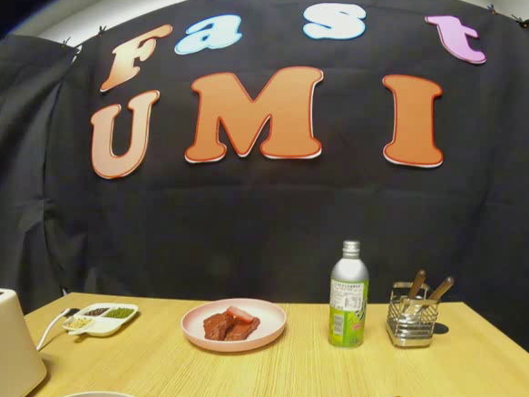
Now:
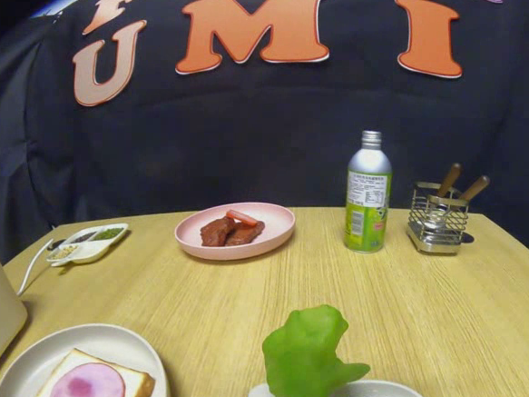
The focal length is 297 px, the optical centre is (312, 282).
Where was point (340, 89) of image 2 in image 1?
[331, 189]
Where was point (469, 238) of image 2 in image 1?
[444, 329]
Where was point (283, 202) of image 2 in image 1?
[278, 297]
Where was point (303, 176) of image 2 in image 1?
[297, 271]
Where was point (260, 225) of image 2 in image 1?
[256, 322]
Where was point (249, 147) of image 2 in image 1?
[249, 242]
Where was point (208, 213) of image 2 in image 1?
[210, 306]
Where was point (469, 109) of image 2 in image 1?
[448, 200]
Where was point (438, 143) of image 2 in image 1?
[420, 236]
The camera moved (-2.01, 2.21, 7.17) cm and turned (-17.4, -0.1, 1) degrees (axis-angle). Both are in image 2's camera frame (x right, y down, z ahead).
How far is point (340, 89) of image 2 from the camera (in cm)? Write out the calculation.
Match in image 1: (331, 189)
Lens distortion: too large to triangulate
Estimated depth ≈ 52.4 cm
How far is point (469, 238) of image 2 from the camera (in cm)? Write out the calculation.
Match in image 1: (444, 329)
Lens distortion: too large to triangulate
Estimated depth ≈ 48.7 cm
